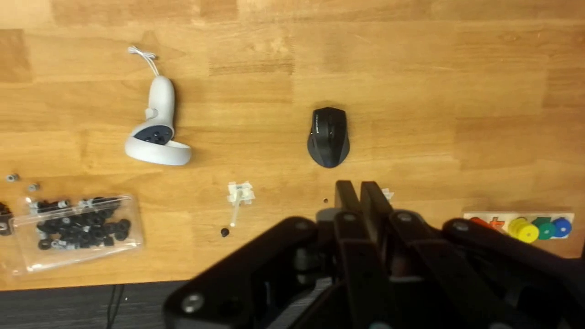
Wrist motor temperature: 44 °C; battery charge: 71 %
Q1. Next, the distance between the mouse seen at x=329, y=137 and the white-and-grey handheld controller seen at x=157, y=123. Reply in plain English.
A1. Straight-line distance, the mouse seen at x=329, y=137 to the white-and-grey handheld controller seen at x=157, y=123: 270 millimeters.

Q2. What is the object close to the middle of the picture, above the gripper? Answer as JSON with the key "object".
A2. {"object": "black computer mouse"}

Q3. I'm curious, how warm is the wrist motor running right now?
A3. The wrist motor is at 44 °C.

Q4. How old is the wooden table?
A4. Can't tell from a photo.

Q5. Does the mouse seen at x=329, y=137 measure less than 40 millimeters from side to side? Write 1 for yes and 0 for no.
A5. 0

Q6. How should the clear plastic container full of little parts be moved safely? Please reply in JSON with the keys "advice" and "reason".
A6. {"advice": "keep it level and move it slowly", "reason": "the loose small parts could spill out"}

